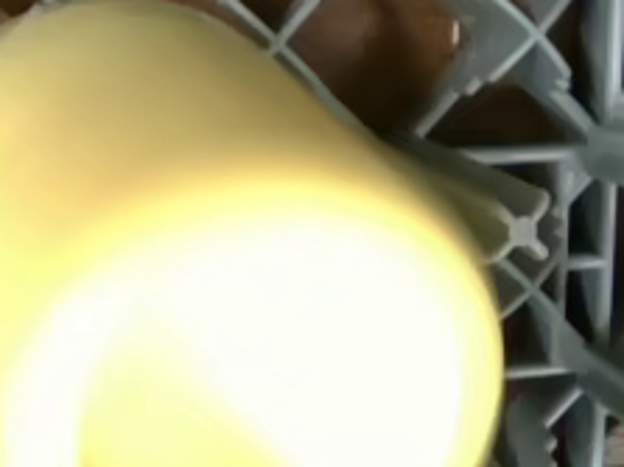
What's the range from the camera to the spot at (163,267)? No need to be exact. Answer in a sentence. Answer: From where the picture was taken, the spot at (163,267) is about 10 centimetres away.
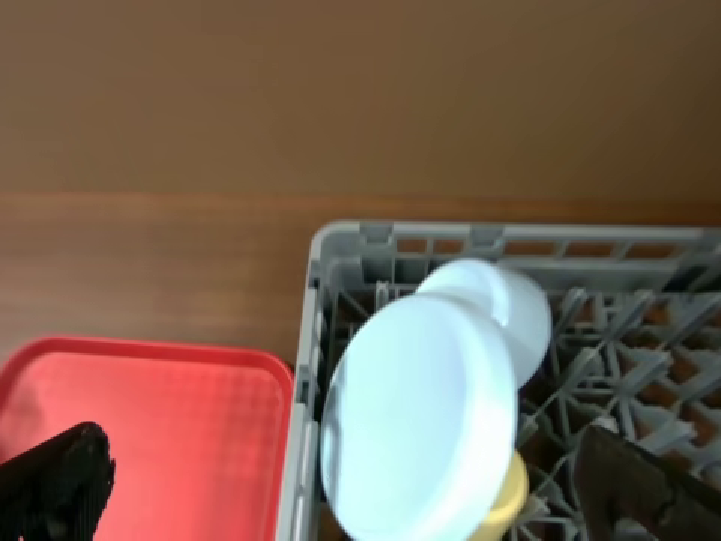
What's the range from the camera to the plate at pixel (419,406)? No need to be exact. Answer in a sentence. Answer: From where the picture was taken, the plate at pixel (419,406) is about 30 centimetres away.
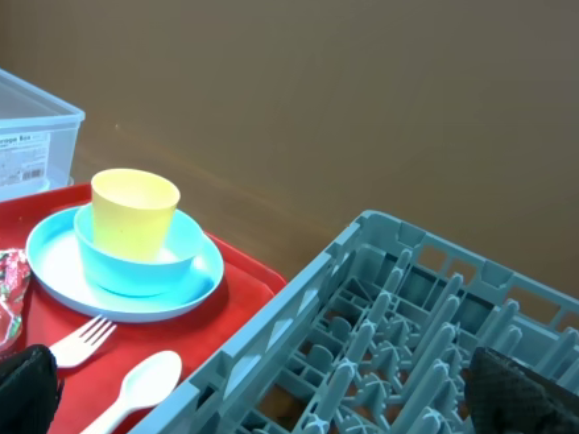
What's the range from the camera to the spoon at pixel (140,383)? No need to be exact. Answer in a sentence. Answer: From where the picture was taken, the spoon at pixel (140,383) is about 29 centimetres away.
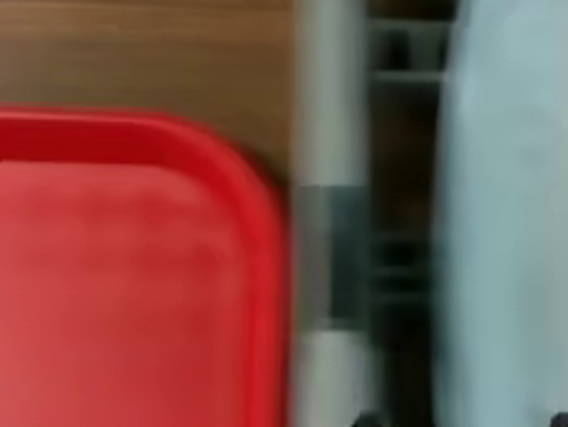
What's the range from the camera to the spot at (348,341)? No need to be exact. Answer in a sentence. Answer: From where the picture was taken, the spot at (348,341) is about 16 centimetres away.
